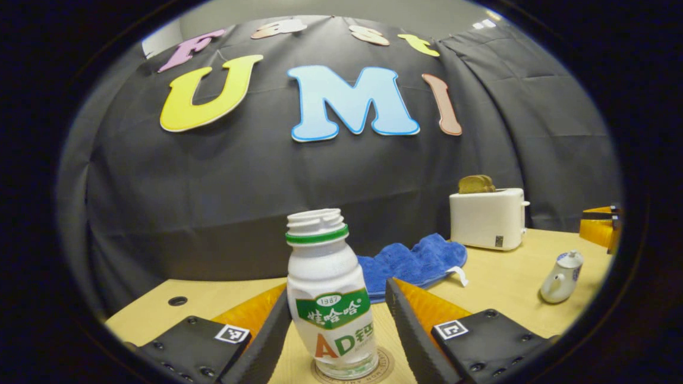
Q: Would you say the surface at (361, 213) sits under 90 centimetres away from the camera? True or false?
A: true
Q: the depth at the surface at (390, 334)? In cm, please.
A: around 20.4 centimetres
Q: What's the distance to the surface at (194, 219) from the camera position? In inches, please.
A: around 14.5 inches
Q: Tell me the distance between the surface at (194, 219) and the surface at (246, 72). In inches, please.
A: around 19.7 inches
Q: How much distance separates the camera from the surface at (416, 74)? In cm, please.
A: around 54.1 centimetres
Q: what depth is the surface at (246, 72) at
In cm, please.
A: around 41.2 centimetres
